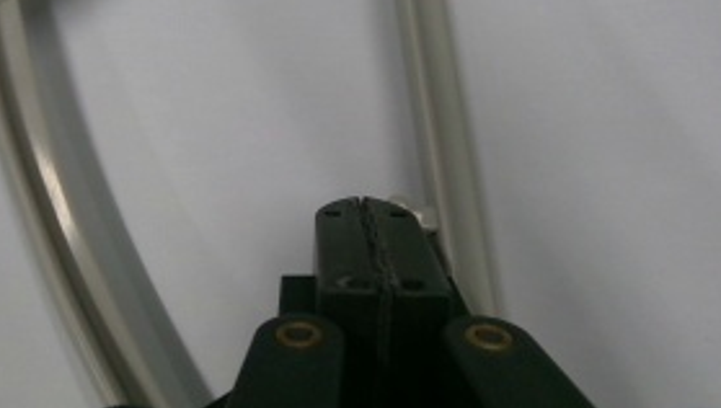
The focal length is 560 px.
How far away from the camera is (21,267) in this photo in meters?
0.09

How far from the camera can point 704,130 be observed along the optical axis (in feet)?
0.43

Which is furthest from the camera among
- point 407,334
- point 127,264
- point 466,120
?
point 466,120

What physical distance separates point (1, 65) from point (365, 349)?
82mm

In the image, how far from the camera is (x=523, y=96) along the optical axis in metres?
0.13

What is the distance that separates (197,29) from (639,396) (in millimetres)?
118

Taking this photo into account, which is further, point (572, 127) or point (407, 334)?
point (572, 127)

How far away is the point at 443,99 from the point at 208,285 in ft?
0.20

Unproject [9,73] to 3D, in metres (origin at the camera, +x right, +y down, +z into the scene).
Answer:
(-0.063, -0.023, 0.094)

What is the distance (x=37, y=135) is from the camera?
0.09 m

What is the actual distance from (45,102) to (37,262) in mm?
29

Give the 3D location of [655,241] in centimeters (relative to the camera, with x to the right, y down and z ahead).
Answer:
(6.1, 0.8, 12.4)

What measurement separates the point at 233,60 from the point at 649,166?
0.306 ft

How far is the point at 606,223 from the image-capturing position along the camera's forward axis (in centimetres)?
12.4

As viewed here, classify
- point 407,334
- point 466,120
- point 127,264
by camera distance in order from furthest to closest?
point 466,120, point 127,264, point 407,334

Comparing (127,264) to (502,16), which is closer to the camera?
(127,264)

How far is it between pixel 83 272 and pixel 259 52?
0.198ft

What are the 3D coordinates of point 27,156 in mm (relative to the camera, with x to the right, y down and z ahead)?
(-58, -8, 91)

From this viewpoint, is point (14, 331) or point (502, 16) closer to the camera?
point (14, 331)

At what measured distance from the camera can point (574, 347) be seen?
0.382 feet

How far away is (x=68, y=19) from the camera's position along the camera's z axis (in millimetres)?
107

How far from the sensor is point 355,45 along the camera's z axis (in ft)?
0.41

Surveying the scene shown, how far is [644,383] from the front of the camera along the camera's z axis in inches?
4.59
